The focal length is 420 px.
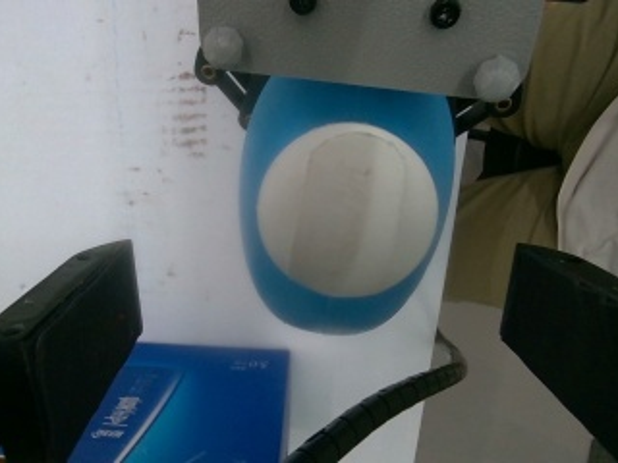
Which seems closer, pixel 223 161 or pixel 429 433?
pixel 223 161

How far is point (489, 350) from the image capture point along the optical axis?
1199mm

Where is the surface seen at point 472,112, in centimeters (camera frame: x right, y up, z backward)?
(5.3, 3.9, -14.2)

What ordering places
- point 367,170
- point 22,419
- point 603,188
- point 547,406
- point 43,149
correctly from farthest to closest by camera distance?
point 547,406, point 603,188, point 43,149, point 367,170, point 22,419

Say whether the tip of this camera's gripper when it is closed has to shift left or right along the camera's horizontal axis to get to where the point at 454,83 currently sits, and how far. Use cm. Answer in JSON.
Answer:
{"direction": "right", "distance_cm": 3.1}

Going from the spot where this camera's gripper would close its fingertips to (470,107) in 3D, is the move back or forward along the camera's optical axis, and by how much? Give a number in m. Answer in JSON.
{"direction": "forward", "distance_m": 0.026}

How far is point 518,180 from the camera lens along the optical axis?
554 mm

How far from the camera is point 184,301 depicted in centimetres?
39.9

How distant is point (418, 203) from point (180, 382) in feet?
1.032

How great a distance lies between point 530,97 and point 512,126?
1.60 inches

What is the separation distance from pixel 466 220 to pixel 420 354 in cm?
20.2

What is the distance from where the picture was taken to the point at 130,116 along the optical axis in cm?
35.7

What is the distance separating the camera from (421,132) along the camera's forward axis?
106mm

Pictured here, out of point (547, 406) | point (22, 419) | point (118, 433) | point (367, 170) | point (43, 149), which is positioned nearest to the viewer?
point (22, 419)

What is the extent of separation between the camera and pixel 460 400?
4.094 ft

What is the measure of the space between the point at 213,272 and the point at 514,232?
0.358 metres

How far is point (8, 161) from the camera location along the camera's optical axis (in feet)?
1.200

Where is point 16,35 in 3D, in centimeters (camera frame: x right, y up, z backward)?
(-25.1, 16.8, -33.9)

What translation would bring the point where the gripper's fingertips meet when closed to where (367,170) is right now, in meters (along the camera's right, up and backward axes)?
(0.012, 0.021, 0.018)

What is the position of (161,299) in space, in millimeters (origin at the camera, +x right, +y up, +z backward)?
(-144, -67, -399)

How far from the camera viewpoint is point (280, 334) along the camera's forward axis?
410 millimetres

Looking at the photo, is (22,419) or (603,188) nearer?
(22,419)

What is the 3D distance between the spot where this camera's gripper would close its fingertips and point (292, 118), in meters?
0.037

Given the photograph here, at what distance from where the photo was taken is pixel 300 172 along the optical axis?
0.320 feet

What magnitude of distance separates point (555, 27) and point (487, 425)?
3.857 feet

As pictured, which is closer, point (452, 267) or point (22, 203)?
point (22, 203)

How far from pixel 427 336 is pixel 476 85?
1.175 feet
